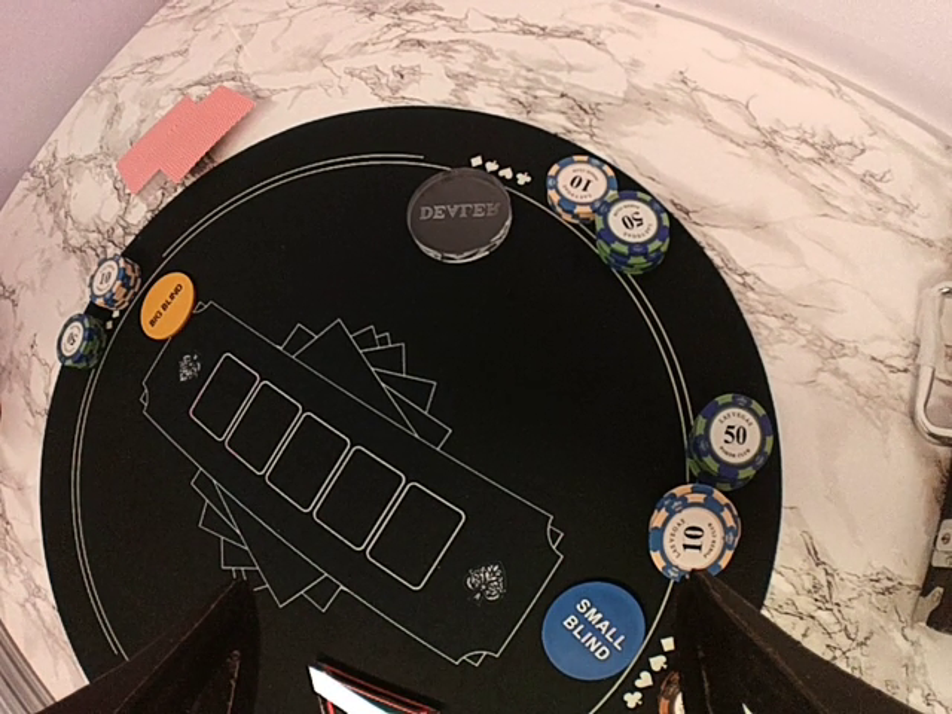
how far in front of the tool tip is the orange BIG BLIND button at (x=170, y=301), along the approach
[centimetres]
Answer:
23.4
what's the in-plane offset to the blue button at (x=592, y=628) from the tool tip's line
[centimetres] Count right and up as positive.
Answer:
(+5.9, -11.9)
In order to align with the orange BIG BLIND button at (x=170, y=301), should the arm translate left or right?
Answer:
left
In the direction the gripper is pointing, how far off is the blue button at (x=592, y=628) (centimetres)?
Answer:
7.1
